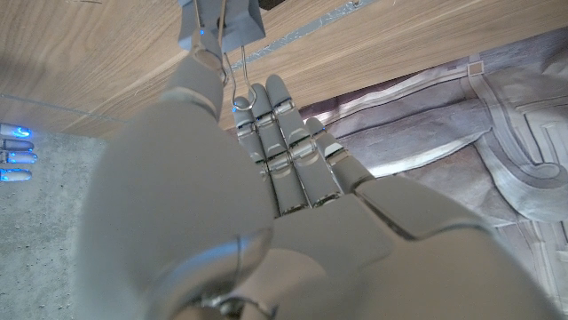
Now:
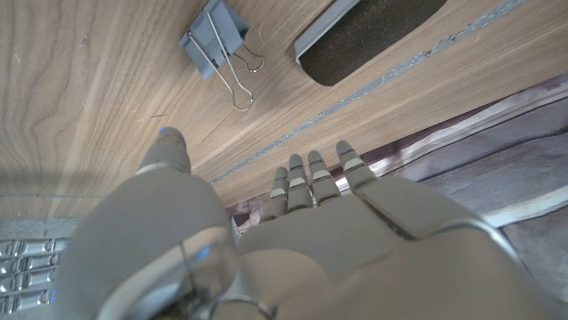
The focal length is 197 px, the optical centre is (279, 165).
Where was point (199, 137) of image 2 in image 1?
[141, 43]
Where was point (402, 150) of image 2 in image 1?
[341, 105]
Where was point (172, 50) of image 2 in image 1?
out of view
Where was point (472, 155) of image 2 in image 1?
[390, 116]
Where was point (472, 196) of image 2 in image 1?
[383, 149]
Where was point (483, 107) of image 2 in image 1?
[406, 76]
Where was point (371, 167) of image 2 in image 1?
[315, 118]
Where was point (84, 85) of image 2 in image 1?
out of view
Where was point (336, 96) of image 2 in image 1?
[280, 29]
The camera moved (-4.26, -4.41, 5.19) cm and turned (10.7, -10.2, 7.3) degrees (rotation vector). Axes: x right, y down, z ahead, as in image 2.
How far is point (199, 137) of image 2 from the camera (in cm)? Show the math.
Match in image 1: (141, 43)
Lens distortion: small, but non-square pixels can throw off triangulation
Depth ≈ 30.7 cm
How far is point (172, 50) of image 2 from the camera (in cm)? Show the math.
Match in image 1: out of view, so can't triangulate
Depth ≈ 17.1 cm
